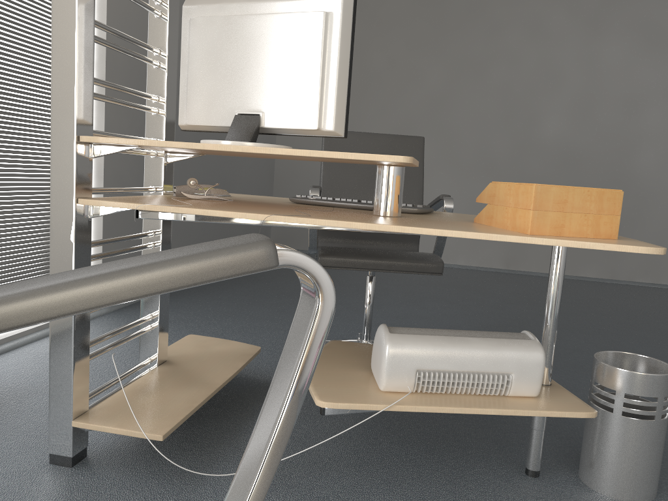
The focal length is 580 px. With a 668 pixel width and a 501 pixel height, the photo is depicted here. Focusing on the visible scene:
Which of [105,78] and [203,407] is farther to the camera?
[105,78]

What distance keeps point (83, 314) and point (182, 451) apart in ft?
1.64

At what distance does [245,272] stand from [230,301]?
3333 millimetres

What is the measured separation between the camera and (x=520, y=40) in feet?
18.0

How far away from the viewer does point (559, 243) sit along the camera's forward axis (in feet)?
4.12

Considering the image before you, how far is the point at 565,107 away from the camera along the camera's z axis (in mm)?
5466

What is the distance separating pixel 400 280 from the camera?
486 cm

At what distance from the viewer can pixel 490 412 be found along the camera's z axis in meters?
1.46

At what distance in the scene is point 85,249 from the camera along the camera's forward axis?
1.53m

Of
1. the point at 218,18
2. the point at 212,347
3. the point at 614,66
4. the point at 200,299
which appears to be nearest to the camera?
the point at 218,18

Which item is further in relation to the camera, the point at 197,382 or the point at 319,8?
the point at 197,382

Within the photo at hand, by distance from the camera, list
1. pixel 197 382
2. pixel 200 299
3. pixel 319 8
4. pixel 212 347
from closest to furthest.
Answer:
1. pixel 319 8
2. pixel 197 382
3. pixel 212 347
4. pixel 200 299

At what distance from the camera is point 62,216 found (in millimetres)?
1486

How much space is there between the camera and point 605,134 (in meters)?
5.43

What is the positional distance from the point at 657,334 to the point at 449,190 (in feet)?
8.53

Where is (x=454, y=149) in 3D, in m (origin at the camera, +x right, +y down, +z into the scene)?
(1.19, -0.99, 5.70)

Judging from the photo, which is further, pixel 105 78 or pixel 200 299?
pixel 200 299

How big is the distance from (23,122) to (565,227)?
2.31m

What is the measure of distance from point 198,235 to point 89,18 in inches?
115

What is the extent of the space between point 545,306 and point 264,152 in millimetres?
904

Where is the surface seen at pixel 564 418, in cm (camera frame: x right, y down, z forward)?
(86, 62, 215)

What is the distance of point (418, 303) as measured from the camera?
400cm

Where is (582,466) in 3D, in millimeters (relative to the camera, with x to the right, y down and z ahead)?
(729, 633, 1698)
